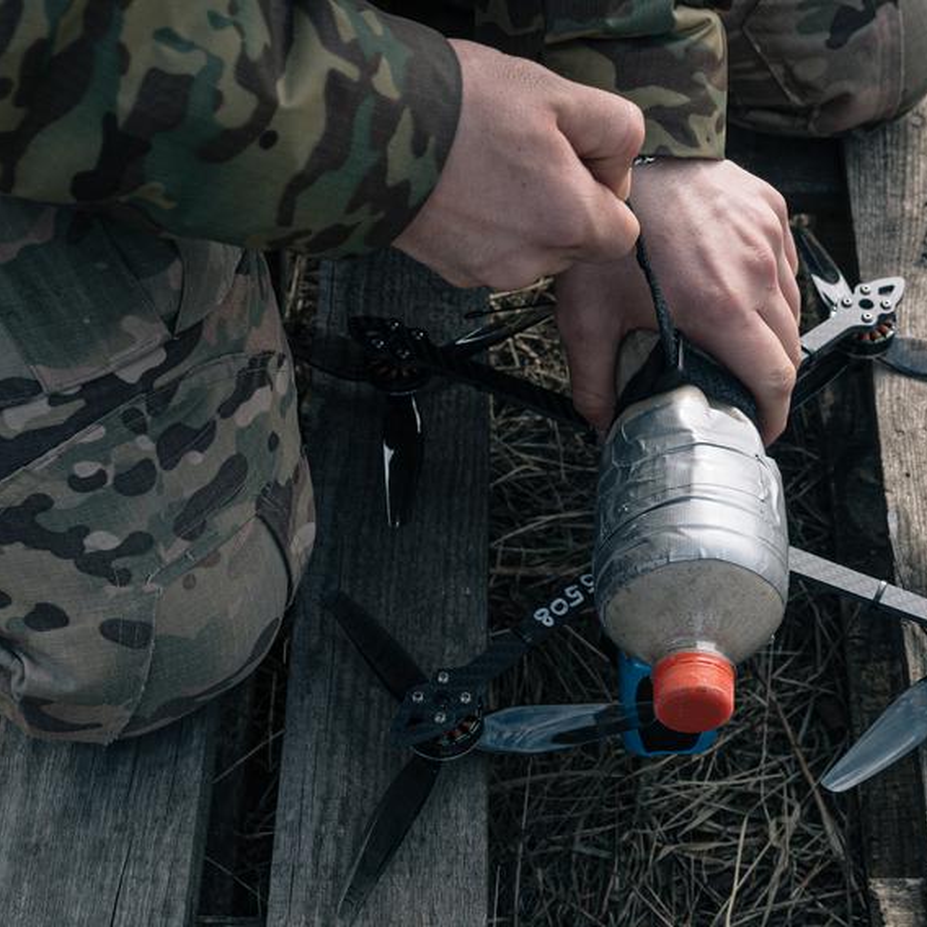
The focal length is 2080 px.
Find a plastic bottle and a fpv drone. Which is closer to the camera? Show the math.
Plastic bottle: at (689, 549), depth ≈ 90.9 cm
Fpv drone: at (536, 730), depth ≈ 103.6 cm
Compare the depths: 90.9 < 103.6
Answer: plastic bottle
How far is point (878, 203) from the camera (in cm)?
124.0
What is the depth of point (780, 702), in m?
1.202
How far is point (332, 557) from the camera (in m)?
1.109
